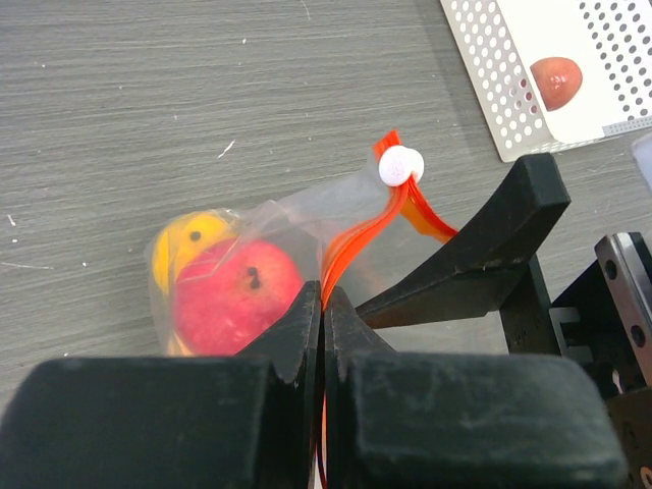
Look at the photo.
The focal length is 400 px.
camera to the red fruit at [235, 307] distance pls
About 218 millimetres from the camera.
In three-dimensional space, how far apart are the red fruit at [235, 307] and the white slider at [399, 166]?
That's roughly 123 millimetres.
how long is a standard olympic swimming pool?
50 metres
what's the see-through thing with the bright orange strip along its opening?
it's a clear plastic zip bag.
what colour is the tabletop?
grey
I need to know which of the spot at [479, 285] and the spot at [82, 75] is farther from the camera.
It would be the spot at [82, 75].
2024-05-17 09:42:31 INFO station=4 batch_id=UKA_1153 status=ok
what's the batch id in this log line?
UKA_1153
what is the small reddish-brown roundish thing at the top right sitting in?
a white basket with holes
